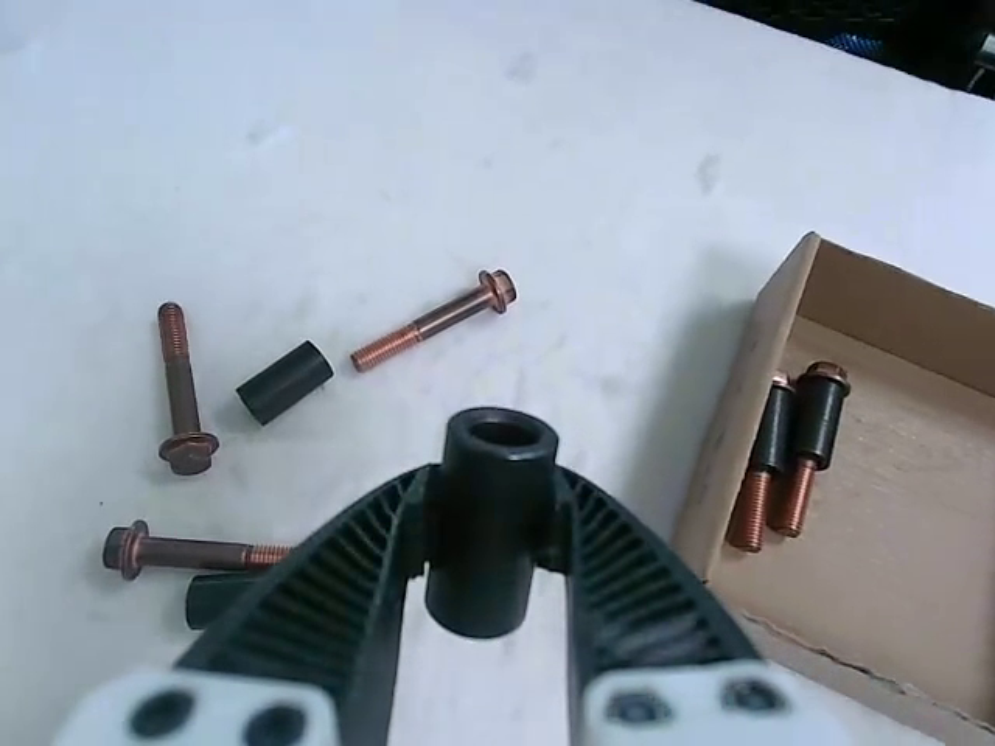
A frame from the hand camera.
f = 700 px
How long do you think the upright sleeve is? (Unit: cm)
4.4 cm
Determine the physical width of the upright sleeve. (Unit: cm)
2.3 cm
